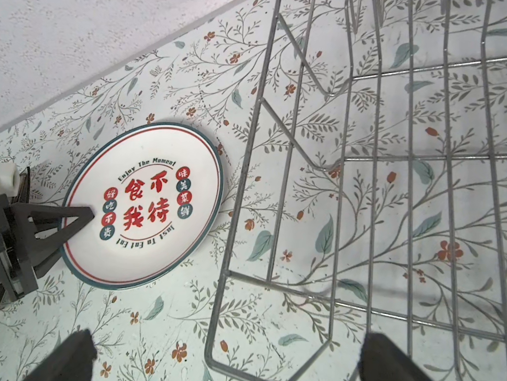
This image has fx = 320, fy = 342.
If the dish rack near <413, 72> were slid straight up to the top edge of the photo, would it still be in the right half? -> yes
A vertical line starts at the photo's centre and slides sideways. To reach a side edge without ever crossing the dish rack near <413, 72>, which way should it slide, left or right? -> left
